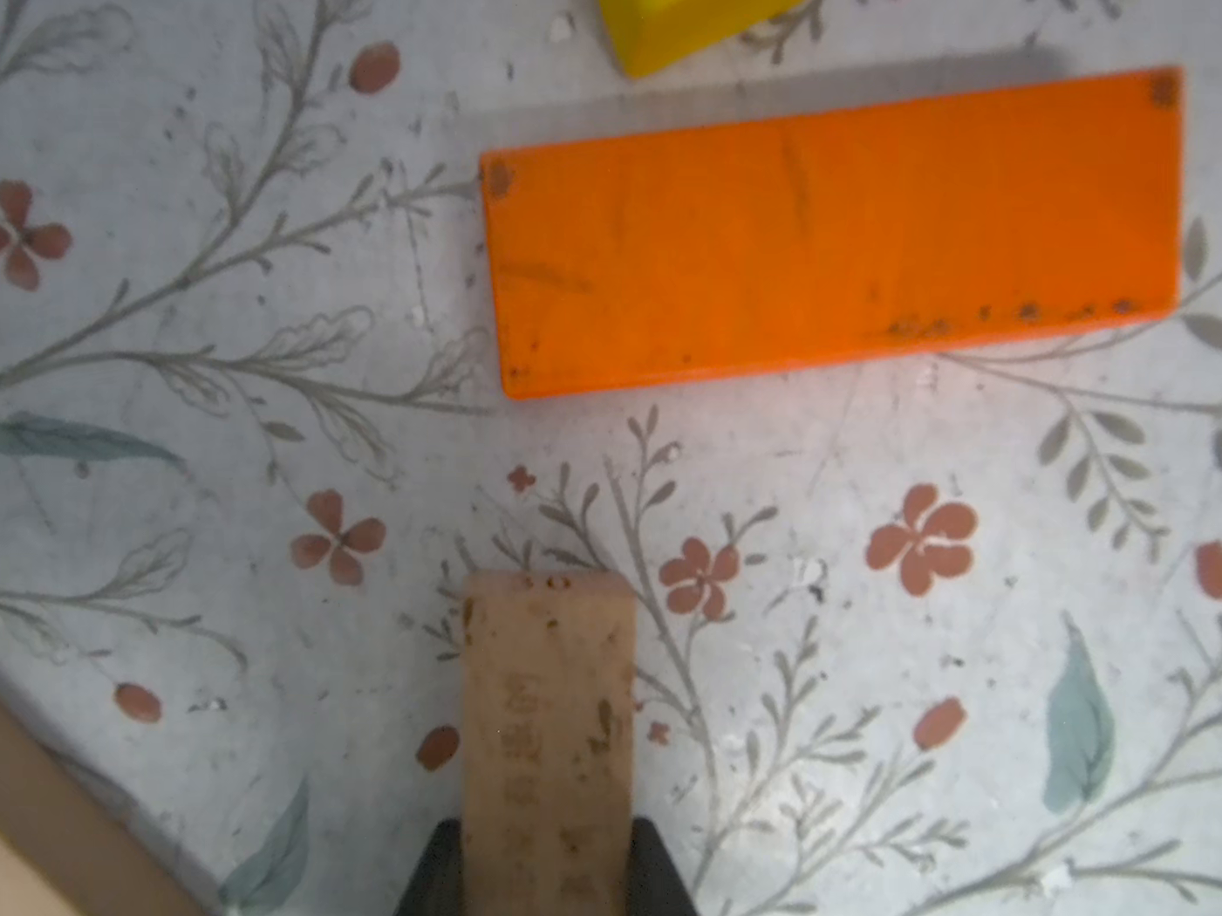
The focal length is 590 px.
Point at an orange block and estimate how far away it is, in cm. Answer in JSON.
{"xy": [932, 223], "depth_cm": 7.4}
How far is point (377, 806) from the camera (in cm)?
9.7
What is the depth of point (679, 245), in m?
0.074
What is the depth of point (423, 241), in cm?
8.6
